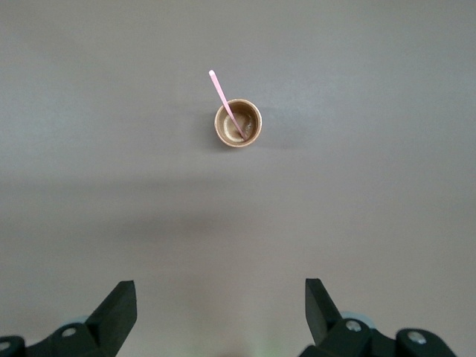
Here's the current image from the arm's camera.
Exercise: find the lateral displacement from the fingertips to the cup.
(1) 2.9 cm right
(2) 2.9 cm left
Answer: 1
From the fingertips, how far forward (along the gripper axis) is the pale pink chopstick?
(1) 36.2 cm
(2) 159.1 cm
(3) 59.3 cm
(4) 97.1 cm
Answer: 1
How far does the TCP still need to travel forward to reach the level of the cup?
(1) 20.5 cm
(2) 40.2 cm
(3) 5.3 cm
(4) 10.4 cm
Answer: 2
